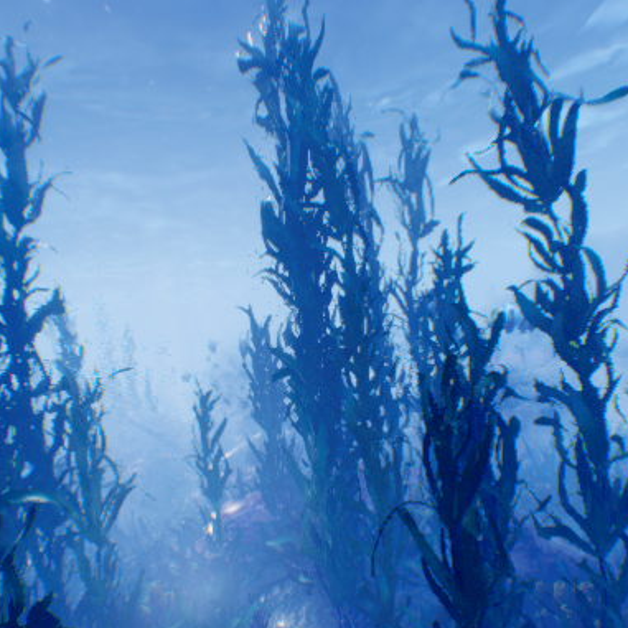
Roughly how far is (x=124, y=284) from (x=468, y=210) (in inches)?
1284

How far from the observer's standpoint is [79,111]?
1749 centimetres

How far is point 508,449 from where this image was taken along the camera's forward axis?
4816 millimetres

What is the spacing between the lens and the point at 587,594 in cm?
660

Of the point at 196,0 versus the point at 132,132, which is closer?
the point at 196,0

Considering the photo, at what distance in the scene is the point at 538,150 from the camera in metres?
5.41

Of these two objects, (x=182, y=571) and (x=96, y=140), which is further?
(x=96, y=140)

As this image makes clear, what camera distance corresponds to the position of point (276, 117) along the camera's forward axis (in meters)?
7.11

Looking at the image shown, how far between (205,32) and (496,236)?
43028 mm

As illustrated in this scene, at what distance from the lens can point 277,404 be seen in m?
10.2

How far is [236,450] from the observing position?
58.6 ft

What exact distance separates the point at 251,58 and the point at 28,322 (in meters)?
4.41

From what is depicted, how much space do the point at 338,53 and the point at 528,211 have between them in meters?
13.1

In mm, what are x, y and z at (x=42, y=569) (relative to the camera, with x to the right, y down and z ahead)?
(-3453, 3252, 6291)

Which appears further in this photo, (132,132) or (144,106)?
(132,132)

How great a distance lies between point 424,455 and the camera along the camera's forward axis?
4053mm

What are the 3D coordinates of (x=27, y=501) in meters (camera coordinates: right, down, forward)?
(-3.64, 2.40, 6.38)

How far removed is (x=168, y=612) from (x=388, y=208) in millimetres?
31202

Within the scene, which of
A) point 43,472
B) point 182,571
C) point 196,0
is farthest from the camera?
point 196,0

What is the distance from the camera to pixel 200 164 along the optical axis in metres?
23.4

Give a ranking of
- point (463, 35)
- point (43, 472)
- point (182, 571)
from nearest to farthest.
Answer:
point (43, 472)
point (182, 571)
point (463, 35)

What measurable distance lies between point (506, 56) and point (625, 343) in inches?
897

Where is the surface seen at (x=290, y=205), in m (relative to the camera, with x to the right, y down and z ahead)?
(-0.28, -1.22, 6.27)
